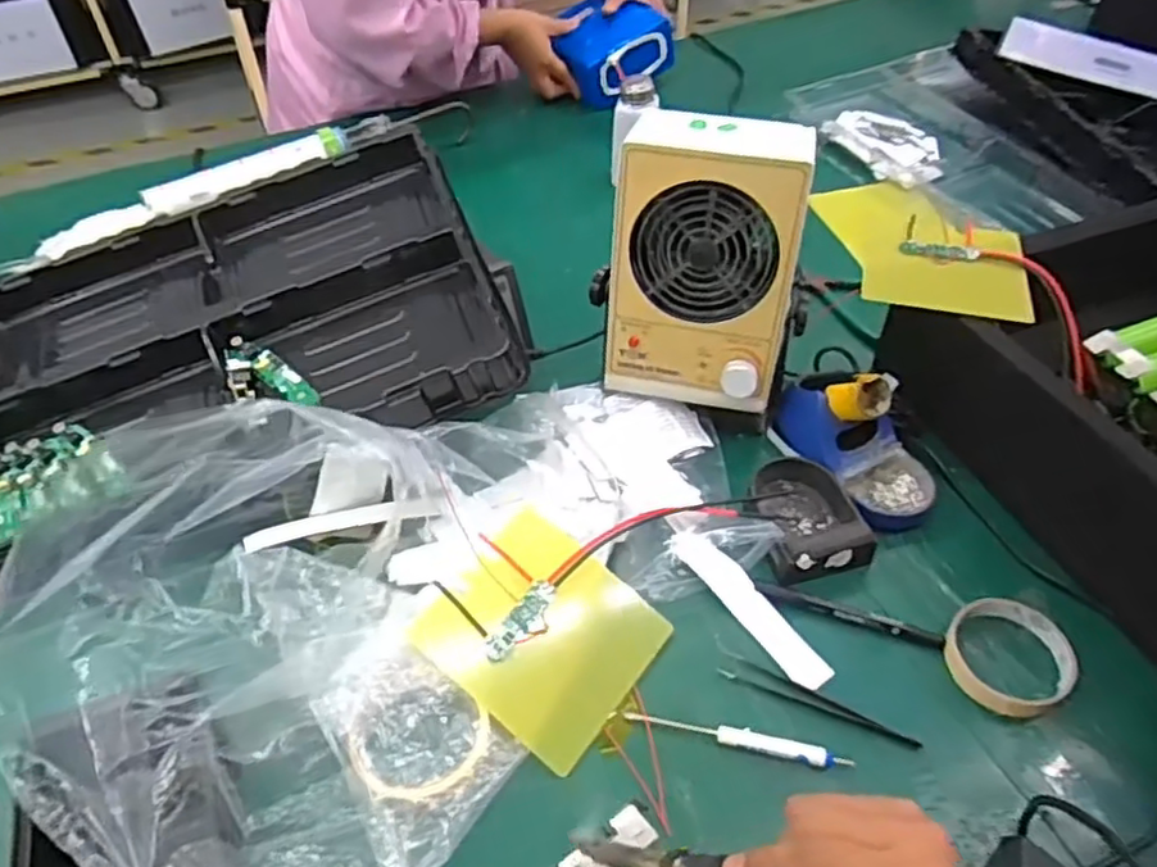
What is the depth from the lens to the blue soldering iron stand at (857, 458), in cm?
68.0
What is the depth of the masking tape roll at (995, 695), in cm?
57.3
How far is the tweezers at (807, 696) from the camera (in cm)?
55.6
